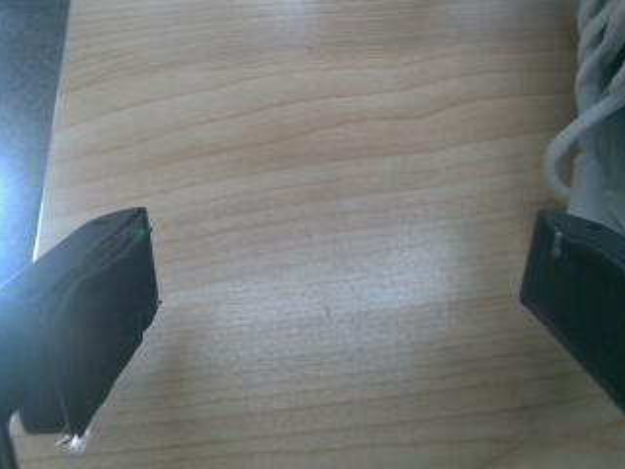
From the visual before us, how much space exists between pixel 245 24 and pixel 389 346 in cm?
14.0

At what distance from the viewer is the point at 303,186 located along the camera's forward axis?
0.139 meters

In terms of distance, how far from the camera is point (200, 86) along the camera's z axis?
15.6 cm

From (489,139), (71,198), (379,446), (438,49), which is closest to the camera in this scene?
(379,446)

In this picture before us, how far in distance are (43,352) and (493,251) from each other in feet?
0.395

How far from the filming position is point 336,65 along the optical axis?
0.167 m

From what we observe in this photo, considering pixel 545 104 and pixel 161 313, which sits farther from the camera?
pixel 545 104

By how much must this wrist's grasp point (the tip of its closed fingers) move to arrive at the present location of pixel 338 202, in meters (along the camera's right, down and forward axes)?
(0.004, -0.006, 0.029)

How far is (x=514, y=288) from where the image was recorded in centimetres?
12.8

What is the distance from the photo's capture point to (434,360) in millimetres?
116

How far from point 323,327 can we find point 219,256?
3.6cm

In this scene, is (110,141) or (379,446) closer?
(379,446)

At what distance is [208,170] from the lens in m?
0.139

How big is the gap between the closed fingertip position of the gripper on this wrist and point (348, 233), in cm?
2.5

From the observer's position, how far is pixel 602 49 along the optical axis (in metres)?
0.126

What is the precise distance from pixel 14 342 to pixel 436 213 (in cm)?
11.6

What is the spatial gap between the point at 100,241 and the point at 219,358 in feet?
0.160

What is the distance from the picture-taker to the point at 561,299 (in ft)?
0.276

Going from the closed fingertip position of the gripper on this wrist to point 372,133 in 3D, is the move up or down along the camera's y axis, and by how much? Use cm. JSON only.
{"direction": "up", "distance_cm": 3.1}

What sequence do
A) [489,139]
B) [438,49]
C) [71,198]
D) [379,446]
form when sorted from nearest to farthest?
[379,446] → [71,198] → [489,139] → [438,49]

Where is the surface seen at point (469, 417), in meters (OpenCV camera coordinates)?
(0.041, 0.047, 0.109)

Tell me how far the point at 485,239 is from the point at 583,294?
5.8 cm

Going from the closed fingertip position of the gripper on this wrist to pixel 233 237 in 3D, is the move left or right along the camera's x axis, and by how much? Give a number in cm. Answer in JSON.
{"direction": "left", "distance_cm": 2.9}

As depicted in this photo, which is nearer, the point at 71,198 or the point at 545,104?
the point at 71,198

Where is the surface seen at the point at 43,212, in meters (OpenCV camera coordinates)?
(-0.081, -0.007, 0.128)

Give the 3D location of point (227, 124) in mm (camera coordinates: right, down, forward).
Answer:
(-30, -39, 149)

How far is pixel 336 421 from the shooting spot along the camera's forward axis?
0.106m
